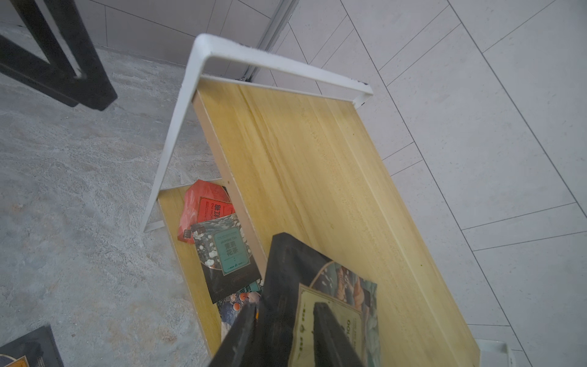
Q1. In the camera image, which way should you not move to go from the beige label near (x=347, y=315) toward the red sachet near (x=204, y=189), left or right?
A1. right

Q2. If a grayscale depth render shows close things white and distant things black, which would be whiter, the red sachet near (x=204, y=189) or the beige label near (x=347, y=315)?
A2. the beige label

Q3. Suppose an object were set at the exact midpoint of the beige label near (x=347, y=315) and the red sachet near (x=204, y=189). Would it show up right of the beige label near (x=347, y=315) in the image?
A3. no

